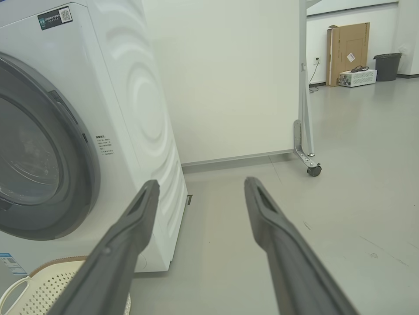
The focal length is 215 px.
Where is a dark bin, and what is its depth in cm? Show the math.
Location: (386, 65)
Edge pixels: (375, 68), (398, 66)
Size in pixels = sqrt((398 - 375)^2 + (68 - 66)^2) = 23 px
Real size: about 27.1 cm
Distance from the camera = focal length * real size / size in pixels = 215 * 27.1 / 23 = 253.3 cm
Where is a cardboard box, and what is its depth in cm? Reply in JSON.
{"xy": [350, 53], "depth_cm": 232.0}
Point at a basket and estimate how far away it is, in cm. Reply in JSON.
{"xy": [50, 284], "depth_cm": 57.9}
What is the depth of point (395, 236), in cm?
60.6
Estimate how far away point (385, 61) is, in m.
2.42
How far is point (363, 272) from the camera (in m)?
0.53
